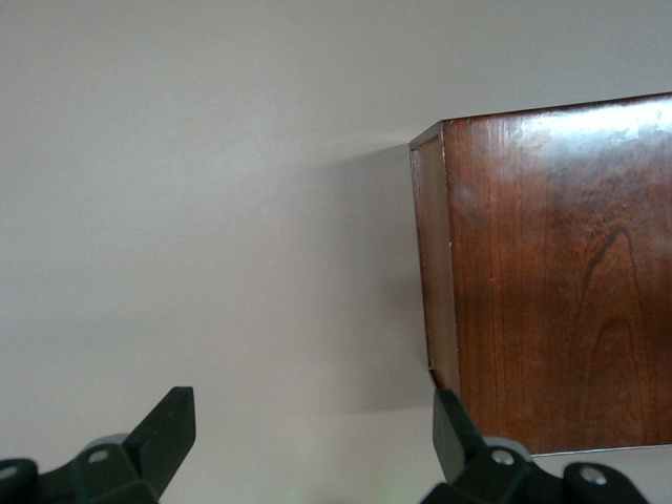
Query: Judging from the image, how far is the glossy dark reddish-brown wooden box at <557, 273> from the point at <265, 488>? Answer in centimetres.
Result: ~57.9 centimeters
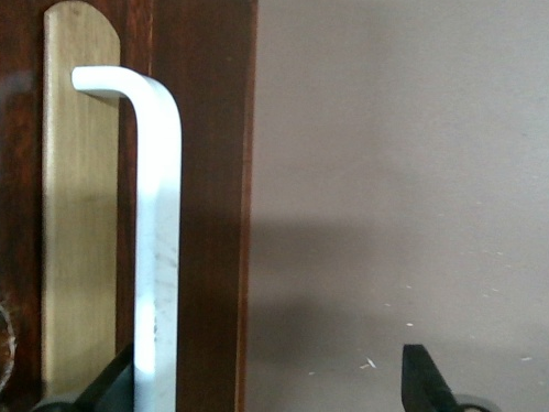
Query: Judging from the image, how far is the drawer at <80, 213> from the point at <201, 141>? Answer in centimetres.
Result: ~8.7 centimeters
